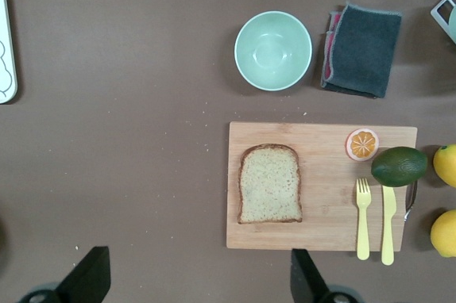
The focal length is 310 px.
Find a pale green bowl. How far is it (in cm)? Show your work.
Pixel: (273, 43)
Endpoints: (273, 11), (273, 90)
Size in pixels = 90 − 11 = 79 px
Physical size ≈ 12.0 cm
Distance = focal length × physical size / size in pixels = 310 × 12.0 / 79 = 47.1 cm
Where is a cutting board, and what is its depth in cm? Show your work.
Pixel: (328, 228)
Endpoints: (319, 250), (322, 124)
Size in pixels = √((322 − 319)² + (250 − 124)²) = 126 px
Physical size ≈ 23.8 cm
Distance = focal length × physical size / size in pixels = 310 × 23.8 / 126 = 58.6 cm
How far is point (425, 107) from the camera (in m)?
0.538
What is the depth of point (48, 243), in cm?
59.4
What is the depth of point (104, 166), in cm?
56.5
